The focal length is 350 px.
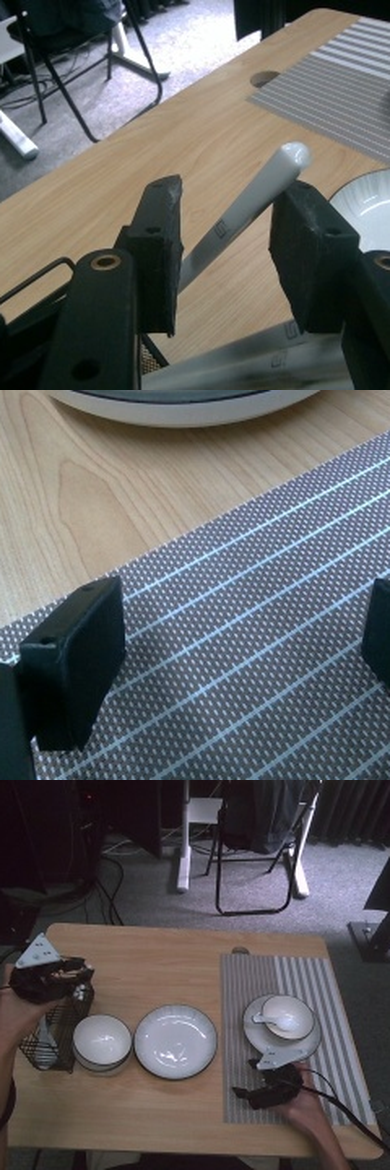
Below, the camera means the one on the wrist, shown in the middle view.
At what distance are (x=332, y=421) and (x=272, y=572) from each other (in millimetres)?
84

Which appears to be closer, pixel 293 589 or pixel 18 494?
pixel 293 589

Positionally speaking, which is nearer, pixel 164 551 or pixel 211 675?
pixel 211 675

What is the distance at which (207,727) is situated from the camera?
95 mm

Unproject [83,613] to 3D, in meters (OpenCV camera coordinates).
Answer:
(-0.023, 0.006, 0.075)

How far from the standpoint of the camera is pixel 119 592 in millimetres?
92

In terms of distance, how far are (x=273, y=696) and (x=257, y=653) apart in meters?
0.01

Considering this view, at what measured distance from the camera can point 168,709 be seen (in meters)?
0.10

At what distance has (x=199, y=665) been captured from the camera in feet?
0.34

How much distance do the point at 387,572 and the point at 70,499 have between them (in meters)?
0.12

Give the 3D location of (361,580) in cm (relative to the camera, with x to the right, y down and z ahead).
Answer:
(5.4, -0.1, 11.3)

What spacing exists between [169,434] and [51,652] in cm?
12.2

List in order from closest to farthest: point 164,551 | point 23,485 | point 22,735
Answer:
point 22,735, point 164,551, point 23,485

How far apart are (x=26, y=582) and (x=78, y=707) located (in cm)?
6.9

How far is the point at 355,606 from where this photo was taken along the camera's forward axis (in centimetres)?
10.9

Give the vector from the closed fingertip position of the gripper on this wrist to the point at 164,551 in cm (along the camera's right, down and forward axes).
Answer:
(-2.4, -1.8, 1.3)

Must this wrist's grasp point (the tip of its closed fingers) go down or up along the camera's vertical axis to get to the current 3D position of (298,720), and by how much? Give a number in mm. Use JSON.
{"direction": "down", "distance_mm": 30}

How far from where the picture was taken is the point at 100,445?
15.6 centimetres

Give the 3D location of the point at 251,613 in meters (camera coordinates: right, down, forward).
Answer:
(0.018, 0.009, 0.111)

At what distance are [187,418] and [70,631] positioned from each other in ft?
0.30

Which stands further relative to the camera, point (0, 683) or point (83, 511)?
point (83, 511)

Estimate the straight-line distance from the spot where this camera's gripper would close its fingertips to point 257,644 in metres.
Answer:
0.01

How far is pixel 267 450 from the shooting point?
14.7cm

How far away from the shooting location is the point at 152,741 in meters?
0.10

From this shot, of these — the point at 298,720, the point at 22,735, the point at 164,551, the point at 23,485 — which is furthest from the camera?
the point at 23,485

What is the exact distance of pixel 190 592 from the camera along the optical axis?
116 millimetres

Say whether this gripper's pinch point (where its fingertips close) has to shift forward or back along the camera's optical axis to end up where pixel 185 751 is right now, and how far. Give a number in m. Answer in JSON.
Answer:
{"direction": "back", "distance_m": 0.019}
